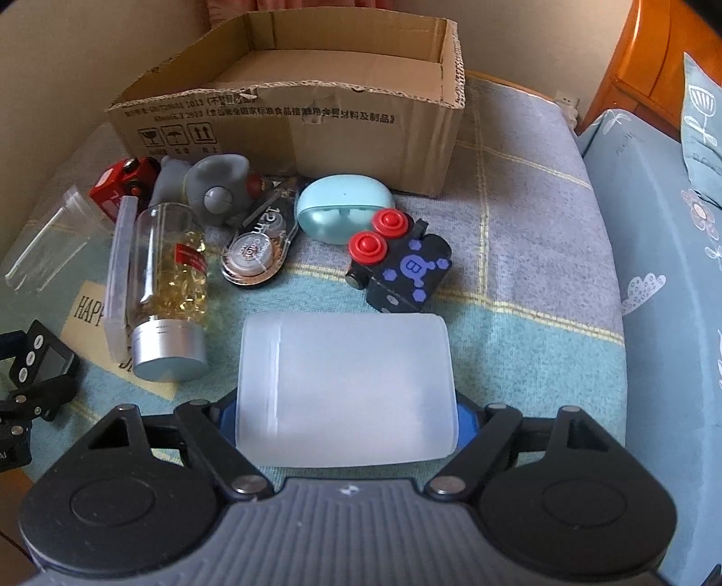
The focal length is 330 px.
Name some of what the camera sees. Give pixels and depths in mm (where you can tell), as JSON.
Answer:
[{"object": "frosted white plastic jar", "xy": [344, 388], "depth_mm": 108}, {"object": "black cube toy", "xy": [402, 266], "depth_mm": 163}, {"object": "grey toy", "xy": [216, 189], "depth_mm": 172}, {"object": "open cardboard box", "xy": [293, 122], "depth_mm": 175}, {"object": "mint case", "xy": [343, 212], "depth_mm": 188}, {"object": "blue cover", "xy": [668, 270]}]

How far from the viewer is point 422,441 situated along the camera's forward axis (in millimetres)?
103

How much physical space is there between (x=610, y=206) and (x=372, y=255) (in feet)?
2.548

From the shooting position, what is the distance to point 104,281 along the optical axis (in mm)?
193

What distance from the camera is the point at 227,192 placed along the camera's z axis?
0.174m

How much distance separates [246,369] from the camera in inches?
4.28

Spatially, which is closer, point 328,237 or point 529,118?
point 328,237

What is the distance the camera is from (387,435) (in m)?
0.104

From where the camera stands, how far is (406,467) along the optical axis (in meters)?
0.134

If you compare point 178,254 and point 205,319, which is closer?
point 178,254

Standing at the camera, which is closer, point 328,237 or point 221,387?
point 221,387

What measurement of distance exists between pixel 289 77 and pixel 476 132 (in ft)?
0.632

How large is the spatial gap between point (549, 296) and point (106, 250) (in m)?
0.315

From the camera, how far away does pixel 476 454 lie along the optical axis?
0.219 feet

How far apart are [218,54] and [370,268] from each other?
0.321 meters

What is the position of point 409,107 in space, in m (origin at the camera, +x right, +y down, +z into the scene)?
(0.032, -0.107, 0.153)

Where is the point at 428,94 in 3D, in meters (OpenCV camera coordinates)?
(0.074, -0.201, 0.263)

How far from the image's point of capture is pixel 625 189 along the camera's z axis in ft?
1.745
